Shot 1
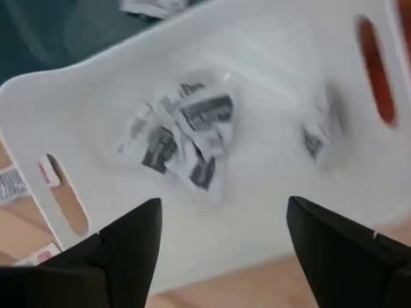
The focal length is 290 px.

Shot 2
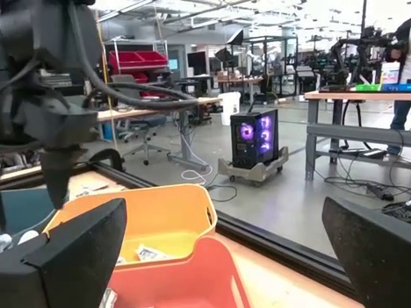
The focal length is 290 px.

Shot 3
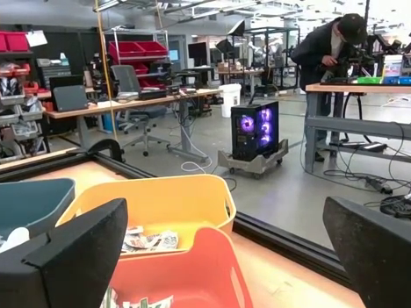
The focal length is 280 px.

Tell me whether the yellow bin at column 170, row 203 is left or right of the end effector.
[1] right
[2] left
[2]
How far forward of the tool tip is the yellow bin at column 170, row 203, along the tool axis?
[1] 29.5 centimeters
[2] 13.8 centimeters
[1]
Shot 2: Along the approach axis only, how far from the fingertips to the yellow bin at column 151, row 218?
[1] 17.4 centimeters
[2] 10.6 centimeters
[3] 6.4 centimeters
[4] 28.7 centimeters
[4]
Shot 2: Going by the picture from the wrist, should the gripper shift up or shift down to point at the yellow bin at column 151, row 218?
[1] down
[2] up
[1]
